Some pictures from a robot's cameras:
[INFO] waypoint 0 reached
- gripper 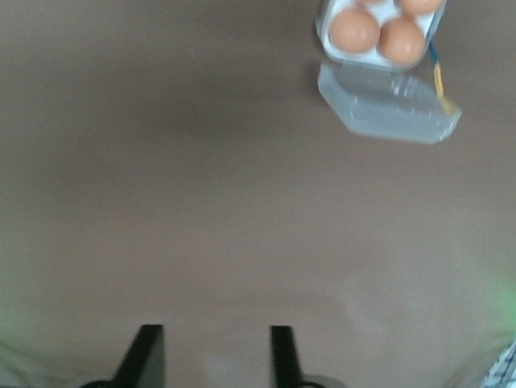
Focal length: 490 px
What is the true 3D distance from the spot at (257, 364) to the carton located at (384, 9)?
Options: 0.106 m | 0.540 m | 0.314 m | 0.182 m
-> 0.540 m
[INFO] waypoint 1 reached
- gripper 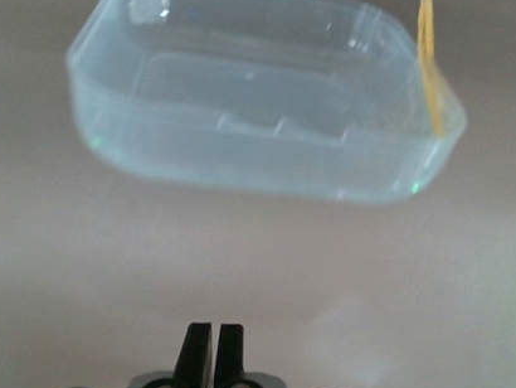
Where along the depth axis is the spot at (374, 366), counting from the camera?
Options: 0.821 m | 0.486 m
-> 0.486 m
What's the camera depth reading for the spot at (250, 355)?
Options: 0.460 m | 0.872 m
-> 0.460 m
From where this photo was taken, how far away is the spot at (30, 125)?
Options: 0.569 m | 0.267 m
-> 0.267 m
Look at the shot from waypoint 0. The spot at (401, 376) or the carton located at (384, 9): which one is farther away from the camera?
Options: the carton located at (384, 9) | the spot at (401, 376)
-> the spot at (401, 376)
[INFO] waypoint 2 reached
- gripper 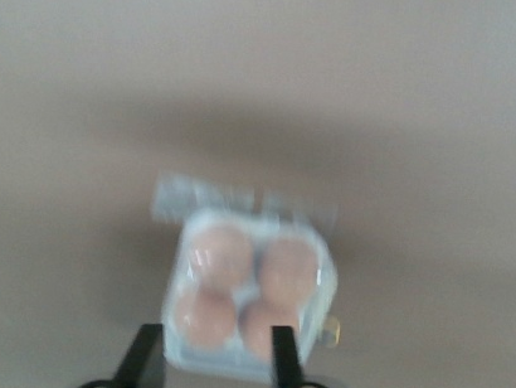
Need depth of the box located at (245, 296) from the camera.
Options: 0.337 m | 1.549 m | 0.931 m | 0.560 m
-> 0.337 m
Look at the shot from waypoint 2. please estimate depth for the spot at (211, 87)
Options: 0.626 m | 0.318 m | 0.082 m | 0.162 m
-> 0.318 m
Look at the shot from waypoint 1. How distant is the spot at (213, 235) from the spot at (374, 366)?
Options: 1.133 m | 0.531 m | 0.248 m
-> 0.248 m
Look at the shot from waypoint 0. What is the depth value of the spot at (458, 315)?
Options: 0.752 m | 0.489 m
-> 0.752 m
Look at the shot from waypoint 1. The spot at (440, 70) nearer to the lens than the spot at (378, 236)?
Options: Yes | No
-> Yes
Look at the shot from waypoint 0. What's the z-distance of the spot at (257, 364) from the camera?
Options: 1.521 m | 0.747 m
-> 0.747 m
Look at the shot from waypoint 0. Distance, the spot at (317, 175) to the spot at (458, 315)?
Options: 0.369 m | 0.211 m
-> 0.369 m
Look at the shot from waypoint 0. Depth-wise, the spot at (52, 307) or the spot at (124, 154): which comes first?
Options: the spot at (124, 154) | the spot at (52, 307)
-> the spot at (124, 154)
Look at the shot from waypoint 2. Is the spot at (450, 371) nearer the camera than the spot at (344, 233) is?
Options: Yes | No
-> No
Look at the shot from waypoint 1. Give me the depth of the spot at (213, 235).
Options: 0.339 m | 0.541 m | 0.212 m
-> 0.339 m
